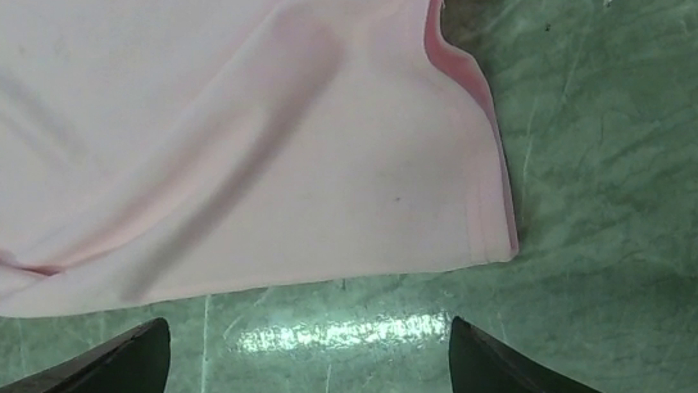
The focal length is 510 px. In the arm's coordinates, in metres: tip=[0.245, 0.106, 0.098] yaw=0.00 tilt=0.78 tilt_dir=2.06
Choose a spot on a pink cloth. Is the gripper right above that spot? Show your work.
Pink cloth: at (130, 135)
Spot straight below the gripper: (399, 276)
Error right in the image ≈ -0.154 m
Error up in the image ≈ 0.066 m
Image right, in the arm's axes = (cos(yaw), sin(yaw)) = (cos(0.00), sin(0.00)) = (1.000, 0.000)
Image up, in the arm's axes = (-sin(yaw), cos(yaw)) = (0.000, 1.000)
Move = error right * image right + error up * image up = -0.154 * (1.000, 0.000) + 0.066 * (0.000, 1.000) = (-0.154, 0.066) m
Target = tip + move = (0.245, 0.106) + (-0.154, 0.066) = (0.091, 0.172) m
Distance to move = sqrt((-0.154)^2 + 0.066^2) = 0.168 m
Lined up (within 0.02 m)? 0.168 >= 0.02, so no
